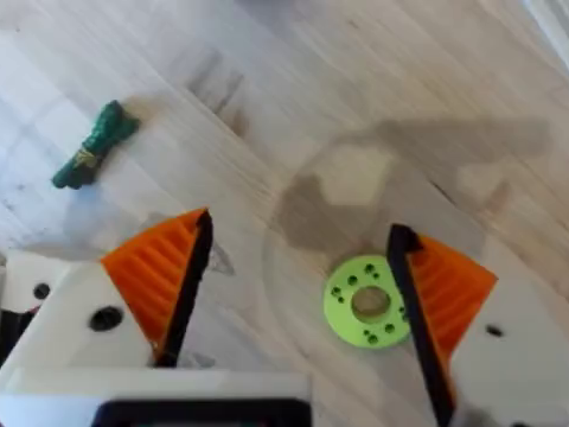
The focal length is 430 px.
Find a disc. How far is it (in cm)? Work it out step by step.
Position in the image: (368, 301)
Edge pixels: (346, 262), (379, 348)
Size in pixels = √((379 - 346)² + (348 - 262)²) = 92 px
True size ≈ 8.7 cm
Depth = focal length · true size / size in pixels = 430 · 8.7 / 92 = 40.7 cm
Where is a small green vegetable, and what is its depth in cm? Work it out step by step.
Position in the image: (95, 145)
Edge pixels: (63, 187), (126, 110)
Size in pixels = √((126 - 63)² + (187 - 110)²) = 99 px
True size ≈ 9.9 cm
Depth = focal length · true size / size in pixels = 430 · 9.9 / 99 = 43.0 cm
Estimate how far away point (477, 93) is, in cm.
38.4
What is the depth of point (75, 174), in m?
0.43
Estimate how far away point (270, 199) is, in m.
0.42
